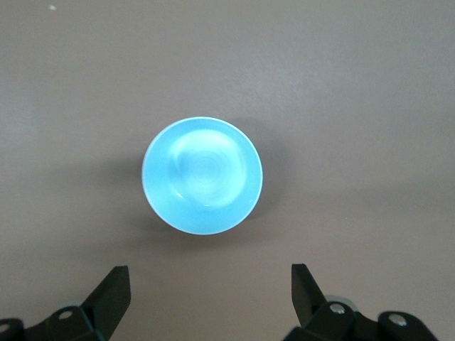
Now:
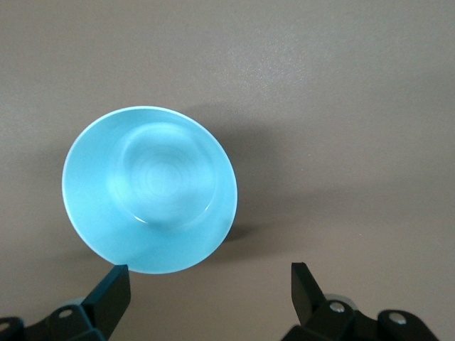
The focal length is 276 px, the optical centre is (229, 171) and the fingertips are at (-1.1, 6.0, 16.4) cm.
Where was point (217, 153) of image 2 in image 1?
[249, 153]
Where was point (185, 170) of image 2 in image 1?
[223, 167]
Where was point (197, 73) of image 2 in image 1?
[235, 96]
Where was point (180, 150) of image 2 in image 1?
[222, 151]
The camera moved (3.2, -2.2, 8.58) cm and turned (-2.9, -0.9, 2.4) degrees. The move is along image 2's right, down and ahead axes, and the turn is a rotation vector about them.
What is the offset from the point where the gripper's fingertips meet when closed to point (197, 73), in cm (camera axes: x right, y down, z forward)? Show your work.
In image 1: (235, 96)
Lens distortion: small
With the camera's turn undone = (235, 96) rotated by (2.9, 0.9, -2.4) degrees = (236, 80)
Shift in x = 236 - 197 = 39 px
Pixels from centre = 236 - 229 = 7 px
Depth = (focal length * move right - pixels from centre * move ahead) / shift = (276 * 3.2 - 7 * 8.58) / 39 = (883.2 - 60.06) / 39 = 823.14 / 39 = 21.1 cm
Right of the camera = (x - centre x) * depth / focal length = (197 - 229) * 21.1 / 276 = -2.4 cm
Down from the camera = (y - centre y) * depth / focal length = (73 - 171) * 21.1 / 276 = -7.5 cm
From the fingertips = (right, down, depth) - fingertips = (-2.4, -7.5, 21.1) - (-1.1, 6.0, 16.4) = (-1.3, -13.5, 4.7) cm
Between the fingers? no
